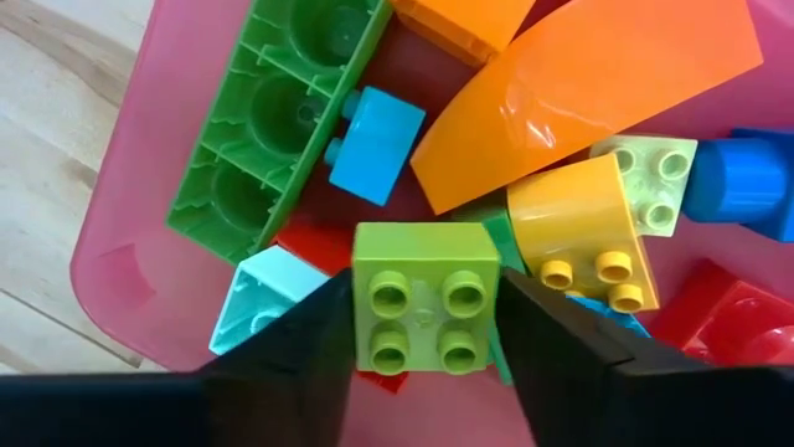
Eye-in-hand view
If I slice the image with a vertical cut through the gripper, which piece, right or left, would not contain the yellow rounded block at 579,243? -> Left
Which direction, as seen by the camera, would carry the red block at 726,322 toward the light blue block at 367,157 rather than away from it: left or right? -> Left
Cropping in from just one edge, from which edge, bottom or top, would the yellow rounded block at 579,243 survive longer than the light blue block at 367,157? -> Top
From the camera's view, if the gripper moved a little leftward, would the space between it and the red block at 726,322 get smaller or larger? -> Larger
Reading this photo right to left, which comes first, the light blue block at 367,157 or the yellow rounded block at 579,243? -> The yellow rounded block
